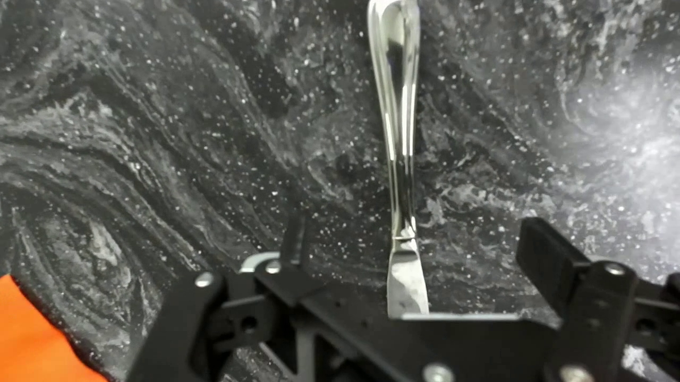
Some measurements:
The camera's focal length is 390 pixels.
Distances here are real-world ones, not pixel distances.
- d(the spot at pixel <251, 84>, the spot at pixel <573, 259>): 14.3 centimetres
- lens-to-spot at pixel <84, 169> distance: 19.1 centimetres
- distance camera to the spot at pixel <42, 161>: 19.2 centimetres
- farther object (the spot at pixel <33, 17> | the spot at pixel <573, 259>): the spot at pixel <33, 17>
